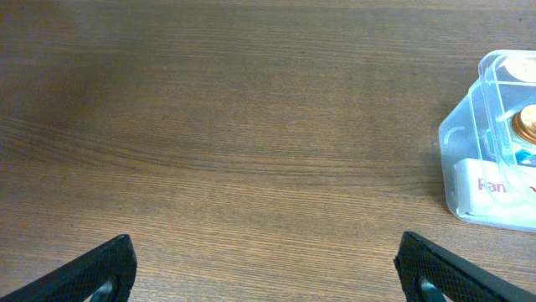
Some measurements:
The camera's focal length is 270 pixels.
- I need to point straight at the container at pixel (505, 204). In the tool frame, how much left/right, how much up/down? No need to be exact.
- The gripper should go 8 inches to the right and 3 inches down.
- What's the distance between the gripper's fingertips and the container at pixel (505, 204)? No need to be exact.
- Estimated at 10 inches.
